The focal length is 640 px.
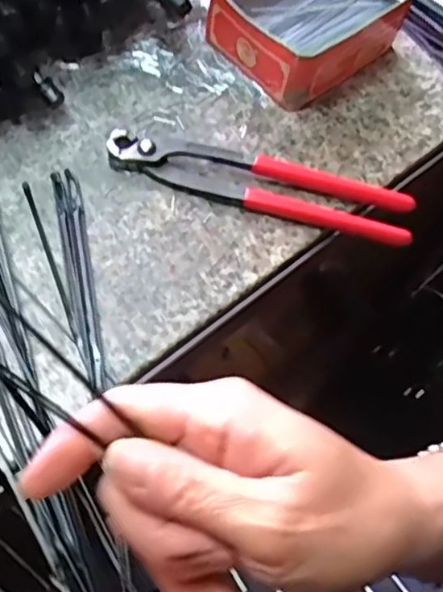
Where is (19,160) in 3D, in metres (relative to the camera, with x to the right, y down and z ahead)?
(-0.131, -0.088, 0.413)

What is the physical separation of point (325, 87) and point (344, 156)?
0.175 ft

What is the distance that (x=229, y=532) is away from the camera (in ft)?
0.638

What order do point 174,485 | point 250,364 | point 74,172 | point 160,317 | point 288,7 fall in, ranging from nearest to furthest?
point 174,485 < point 160,317 < point 74,172 < point 288,7 < point 250,364

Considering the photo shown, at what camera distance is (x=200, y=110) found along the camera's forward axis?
1.465ft

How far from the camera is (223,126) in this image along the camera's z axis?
0.442 m

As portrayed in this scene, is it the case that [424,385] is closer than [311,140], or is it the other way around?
[311,140]

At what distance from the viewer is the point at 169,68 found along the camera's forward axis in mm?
461

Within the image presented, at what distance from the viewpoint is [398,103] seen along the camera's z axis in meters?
0.470

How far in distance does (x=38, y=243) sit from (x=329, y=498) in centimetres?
25.5

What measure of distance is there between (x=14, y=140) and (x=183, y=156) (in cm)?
11.3

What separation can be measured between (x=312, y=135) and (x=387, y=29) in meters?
0.109

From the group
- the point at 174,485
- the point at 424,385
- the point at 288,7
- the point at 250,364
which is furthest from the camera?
the point at 250,364

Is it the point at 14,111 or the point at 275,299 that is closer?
the point at 14,111

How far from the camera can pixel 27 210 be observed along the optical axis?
396mm

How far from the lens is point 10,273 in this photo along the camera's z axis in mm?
375

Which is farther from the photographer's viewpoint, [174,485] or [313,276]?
[313,276]

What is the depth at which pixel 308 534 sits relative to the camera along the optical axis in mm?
194

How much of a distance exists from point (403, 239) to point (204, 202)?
127mm

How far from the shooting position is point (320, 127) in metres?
0.452

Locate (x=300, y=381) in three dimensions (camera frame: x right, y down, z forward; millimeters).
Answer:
(136, 149, 1132)

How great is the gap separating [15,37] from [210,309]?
0.196 m

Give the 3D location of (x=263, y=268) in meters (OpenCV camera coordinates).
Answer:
(0.026, -0.017, 0.397)
